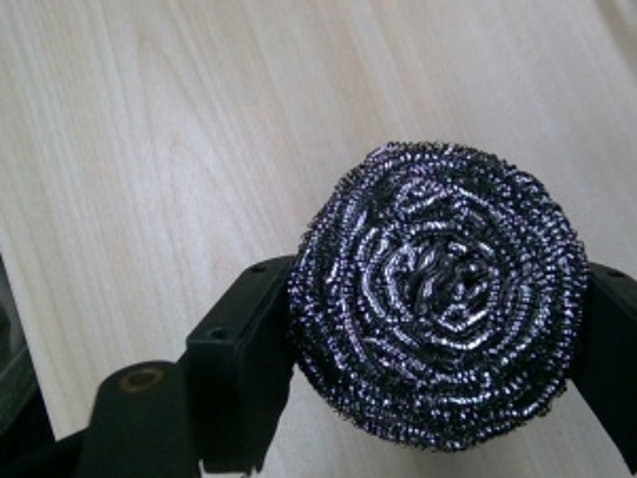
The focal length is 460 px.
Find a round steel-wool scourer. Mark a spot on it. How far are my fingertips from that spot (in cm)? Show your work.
Where the fingertips would meet: pixel (420, 288), depth ≈ 11.2 cm
Round steel-wool scourer: pixel (439, 280), depth ≈ 7.4 cm
Ahead = object depth - fingertip depth = 7.4 - 11.2 = -3.8 cm
Right of the fingertips ≈ 0.0 cm
Down from the fingertips ≈ -0.4 cm
Distance = √(ahead² + right² + down²) = √((-3.8)² + 0.0² + (-0.4)²) = 3.8 cm
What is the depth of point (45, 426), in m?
0.257
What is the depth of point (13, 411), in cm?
24.5
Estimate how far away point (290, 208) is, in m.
0.151
